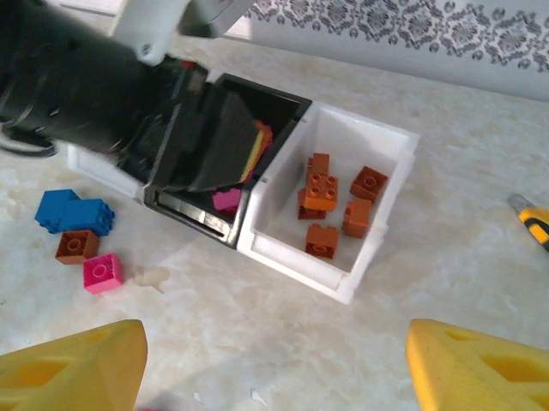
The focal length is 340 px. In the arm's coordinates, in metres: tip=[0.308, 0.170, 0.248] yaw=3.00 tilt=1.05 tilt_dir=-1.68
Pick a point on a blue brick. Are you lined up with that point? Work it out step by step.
Blue brick: at (50, 211)
Going straight down, the gripper lands at: (291, 404)
Gap right in the image ≈ -0.261 m
Gap up in the image ≈ 0.184 m
Image right, in the arm's axes = (cos(yaw), sin(yaw)) = (cos(3.00), sin(3.00)) = (-0.990, 0.141)
Image up, in the arm's axes = (-sin(yaw), cos(yaw)) = (-0.141, -0.990)
Move = gap right * image right + gap up * image up = -0.261 * (-0.990, 0.141) + 0.184 * (-0.141, -0.990) = (0.232, -0.219) m
New position = tip + move = (0.308, 0.170) + (0.232, -0.219) = (0.540, -0.049) m
Distance to move = sqrt(0.232^2 + (-0.219)^2) = 0.319 m
Lined up (within 0.02 m)? 0.319 >= 0.02, so no
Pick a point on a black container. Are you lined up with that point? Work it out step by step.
Black container: at (279, 109)
Going straight down, the gripper lands at: (291, 404)
Gap right in the image ≈ -0.003 m
Gap up in the image ≈ 0.301 m
Image right, in the arm's axes = (cos(yaw), sin(yaw)) = (cos(3.00), sin(3.00)) = (-0.990, 0.141)
Image up, in the arm's axes = (-sin(yaw), cos(yaw)) = (-0.141, -0.990)
Move = gap right * image right + gap up * image up = -0.003 * (-0.990, 0.141) + 0.301 * (-0.141, -0.990) = (-0.039, -0.298) m
New position = tip + move = (0.308, 0.170) + (-0.039, -0.298) = (0.269, -0.128) m
Distance to move = sqrt((-0.039)^2 + (-0.298)^2) = 0.301 m
Lined up (within 0.02 m)? 0.301 >= 0.02, so no
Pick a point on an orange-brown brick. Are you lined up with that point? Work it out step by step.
Orange-brown brick: at (321, 243)
Going straight down, the gripper lands at: (291, 404)
Gap right in the image ≈ 0.034 m
Gap up in the image ≈ 0.136 m
Image right, in the arm's axes = (cos(yaw), sin(yaw)) = (cos(3.00), sin(3.00)) = (-0.990, 0.141)
Image up, in the arm's axes = (-sin(yaw), cos(yaw)) = (-0.141, -0.990)
Move = gap right * image right + gap up * image up = 0.034 * (-0.990, 0.141) + 0.136 * (-0.141, -0.990) = (-0.053, -0.130) m
New position = tip + move = (0.308, 0.170) + (-0.053, -0.130) = (0.255, 0.040) m
Distance to move = sqrt((-0.053)^2 + (-0.130)^2) = 0.140 m
Lined up (within 0.02 m)? 0.140 >= 0.02, so no
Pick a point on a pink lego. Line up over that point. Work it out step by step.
Pink lego: at (104, 276)
Going straight down, the gripper lands at: (291, 404)
Gap right in the image ≈ -0.185 m
Gap up in the image ≈ 0.112 m
Image right, in the arm's axes = (cos(yaw), sin(yaw)) = (cos(3.00), sin(3.00)) = (-0.990, 0.141)
Image up, in the arm's axes = (-sin(yaw), cos(yaw)) = (-0.141, -0.990)
Move = gap right * image right + gap up * image up = -0.185 * (-0.990, 0.141) + 0.112 * (-0.141, -0.990) = (0.167, -0.137) m
New position = tip + move = (0.308, 0.170) + (0.167, -0.137) = (0.475, 0.033) m
Distance to move = sqrt(0.167^2 + (-0.137)^2) = 0.216 m
Lined up before moving (within 0.02 m)? 0.216 >= 0.02, so no
